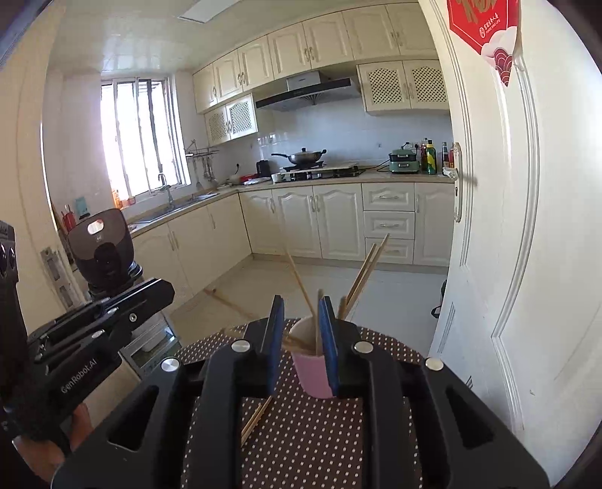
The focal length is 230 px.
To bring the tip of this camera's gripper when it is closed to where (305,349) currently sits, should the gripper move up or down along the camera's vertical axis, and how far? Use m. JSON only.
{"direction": "down", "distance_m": 0.092}

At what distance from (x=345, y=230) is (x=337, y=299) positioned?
1.913 feet

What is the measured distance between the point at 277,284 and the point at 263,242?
58.1 centimetres

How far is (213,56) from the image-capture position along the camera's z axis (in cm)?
171.3

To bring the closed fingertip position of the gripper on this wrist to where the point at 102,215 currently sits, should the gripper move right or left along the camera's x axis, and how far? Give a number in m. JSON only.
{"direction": "left", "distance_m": 0.730}

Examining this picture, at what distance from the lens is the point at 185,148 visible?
2102 millimetres

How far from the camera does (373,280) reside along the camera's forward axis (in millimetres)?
1708

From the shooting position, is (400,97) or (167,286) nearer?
(167,286)

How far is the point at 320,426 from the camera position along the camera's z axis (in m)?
0.24

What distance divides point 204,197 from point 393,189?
1641 mm

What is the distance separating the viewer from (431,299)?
53.32 inches

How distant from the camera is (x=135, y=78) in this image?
1.41 metres

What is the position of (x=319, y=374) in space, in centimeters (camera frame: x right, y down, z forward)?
(2.4, 16.1, 25.8)

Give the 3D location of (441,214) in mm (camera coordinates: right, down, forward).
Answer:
(1017, -220, 1441)

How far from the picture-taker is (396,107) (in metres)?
1.47

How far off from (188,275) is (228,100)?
1.77 m

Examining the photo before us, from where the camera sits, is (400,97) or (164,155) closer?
(400,97)

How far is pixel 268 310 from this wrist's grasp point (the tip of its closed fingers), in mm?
1499

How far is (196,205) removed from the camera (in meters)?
1.73

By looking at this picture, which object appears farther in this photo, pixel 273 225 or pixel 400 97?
pixel 273 225

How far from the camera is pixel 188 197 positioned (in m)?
2.17

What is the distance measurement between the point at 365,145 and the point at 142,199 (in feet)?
7.01

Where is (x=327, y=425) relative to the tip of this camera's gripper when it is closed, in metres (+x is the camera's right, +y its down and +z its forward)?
(0.036, 0.205, 0.113)

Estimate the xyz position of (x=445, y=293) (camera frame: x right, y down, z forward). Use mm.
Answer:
(550, 182, 739)

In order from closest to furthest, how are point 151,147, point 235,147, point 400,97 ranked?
1. point 400,97
2. point 151,147
3. point 235,147

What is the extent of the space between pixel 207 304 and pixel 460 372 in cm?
170.5

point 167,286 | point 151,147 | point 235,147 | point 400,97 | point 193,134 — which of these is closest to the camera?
point 167,286
